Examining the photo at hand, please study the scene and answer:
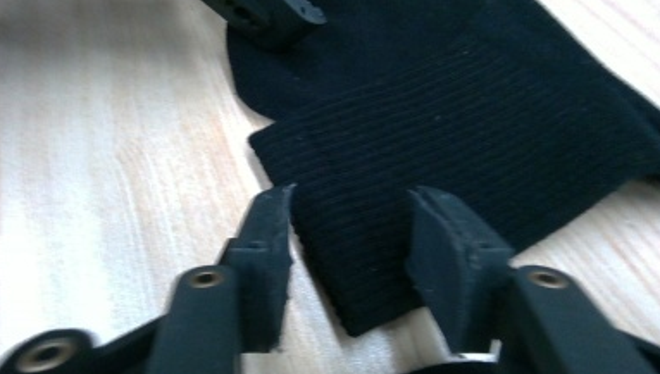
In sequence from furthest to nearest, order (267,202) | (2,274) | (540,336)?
(2,274), (267,202), (540,336)

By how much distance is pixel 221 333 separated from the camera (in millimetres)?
54

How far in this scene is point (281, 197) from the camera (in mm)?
89

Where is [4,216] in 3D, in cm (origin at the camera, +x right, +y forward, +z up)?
(-10.7, 11.9, -1.0)

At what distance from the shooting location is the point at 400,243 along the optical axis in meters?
0.09

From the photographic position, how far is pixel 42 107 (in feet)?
0.46

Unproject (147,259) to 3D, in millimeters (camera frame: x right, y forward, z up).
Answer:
(-56, 112, -22)

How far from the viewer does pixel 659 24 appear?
0.515 ft

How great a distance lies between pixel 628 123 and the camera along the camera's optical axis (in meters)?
0.11

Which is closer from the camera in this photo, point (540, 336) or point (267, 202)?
point (540, 336)

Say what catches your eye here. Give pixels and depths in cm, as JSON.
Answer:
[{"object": "sock", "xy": [474, 131], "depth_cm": 10.9}]

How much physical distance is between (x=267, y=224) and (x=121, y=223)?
68mm

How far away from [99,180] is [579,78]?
16.0 centimetres

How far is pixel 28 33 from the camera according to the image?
0.16 m

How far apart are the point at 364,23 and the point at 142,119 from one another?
0.10m

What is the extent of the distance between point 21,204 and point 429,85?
14.1 centimetres

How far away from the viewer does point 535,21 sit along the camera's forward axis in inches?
5.68

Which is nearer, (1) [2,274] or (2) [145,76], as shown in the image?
(1) [2,274]
